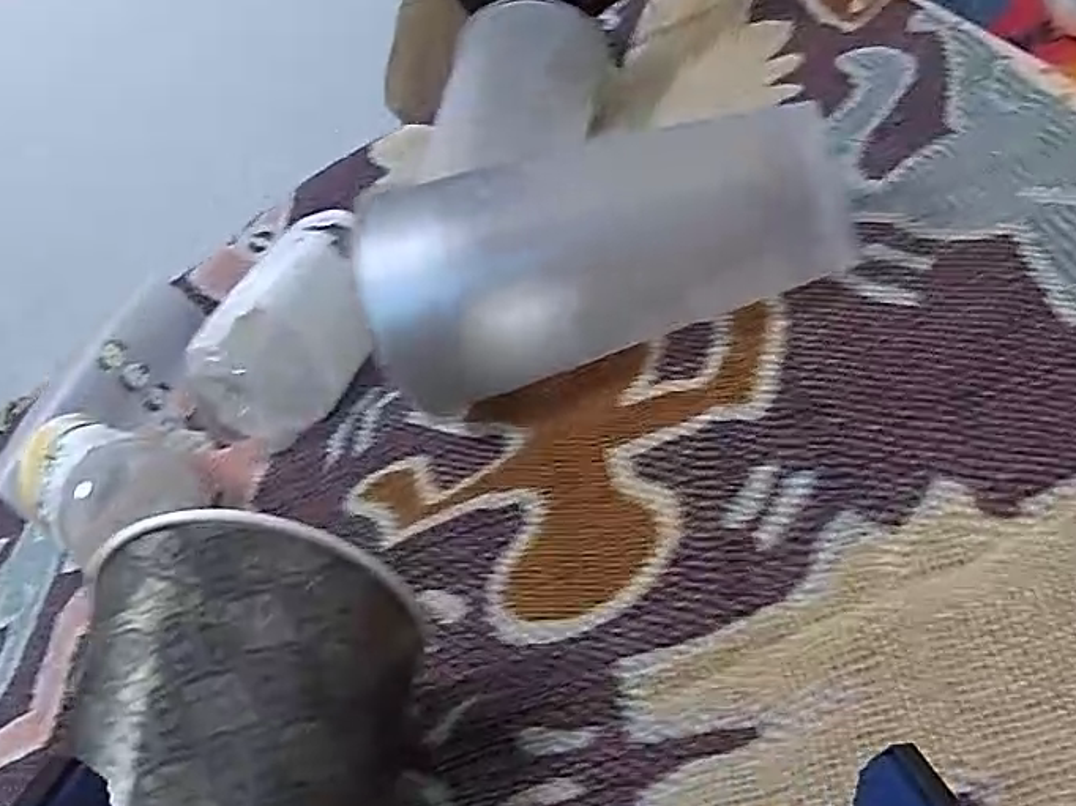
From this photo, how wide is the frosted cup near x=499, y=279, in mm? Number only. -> 66
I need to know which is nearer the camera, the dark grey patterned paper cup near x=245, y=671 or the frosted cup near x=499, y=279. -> dark grey patterned paper cup
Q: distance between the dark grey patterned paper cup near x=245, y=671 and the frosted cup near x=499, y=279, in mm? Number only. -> 158
